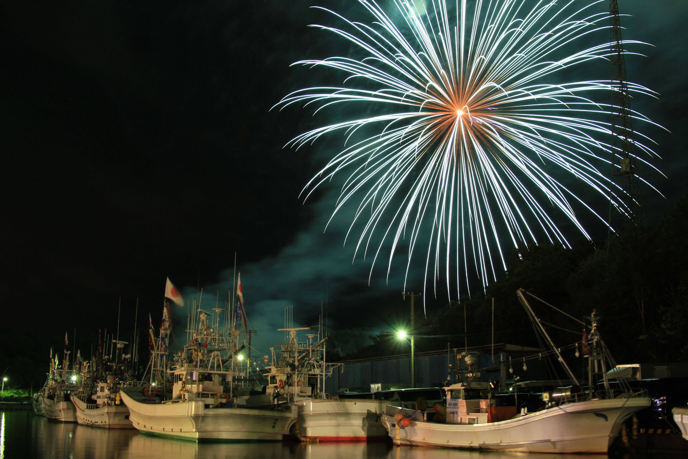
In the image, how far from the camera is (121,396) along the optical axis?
39.6 m

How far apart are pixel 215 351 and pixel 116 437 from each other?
6625 millimetres

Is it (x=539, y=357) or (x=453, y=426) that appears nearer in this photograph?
(x=453, y=426)

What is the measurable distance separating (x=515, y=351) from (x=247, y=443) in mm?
22720

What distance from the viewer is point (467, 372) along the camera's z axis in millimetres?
27872

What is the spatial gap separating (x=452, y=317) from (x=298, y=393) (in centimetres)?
3935

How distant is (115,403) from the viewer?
43.1 m

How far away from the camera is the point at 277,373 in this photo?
35761 mm

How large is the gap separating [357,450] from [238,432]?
663cm

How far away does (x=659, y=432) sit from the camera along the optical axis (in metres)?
22.9

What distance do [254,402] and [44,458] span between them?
15.1m

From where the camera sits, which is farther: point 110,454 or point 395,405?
point 395,405

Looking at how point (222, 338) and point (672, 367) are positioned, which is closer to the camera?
point (672, 367)

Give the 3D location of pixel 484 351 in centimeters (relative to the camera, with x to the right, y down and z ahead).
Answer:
(1063, 926, 4566)

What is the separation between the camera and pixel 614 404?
2063cm

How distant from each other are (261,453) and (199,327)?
1277 centimetres

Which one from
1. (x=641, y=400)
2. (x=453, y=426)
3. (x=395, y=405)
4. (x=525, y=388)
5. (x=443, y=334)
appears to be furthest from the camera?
(x=443, y=334)

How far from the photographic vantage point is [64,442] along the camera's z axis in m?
28.3

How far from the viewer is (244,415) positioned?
28313 mm

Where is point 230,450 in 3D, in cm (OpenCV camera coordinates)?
(-454, 883, 2419)

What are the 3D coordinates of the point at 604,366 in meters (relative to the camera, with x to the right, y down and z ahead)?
(9.51, 5.00, 21.97)

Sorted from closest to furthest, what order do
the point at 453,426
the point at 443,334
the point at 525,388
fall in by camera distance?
the point at 453,426, the point at 525,388, the point at 443,334

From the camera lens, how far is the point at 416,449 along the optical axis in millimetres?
25496
